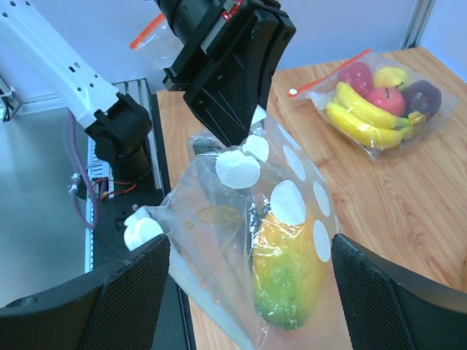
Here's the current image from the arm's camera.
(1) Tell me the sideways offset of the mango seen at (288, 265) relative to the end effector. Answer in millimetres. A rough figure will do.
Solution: 23 mm right
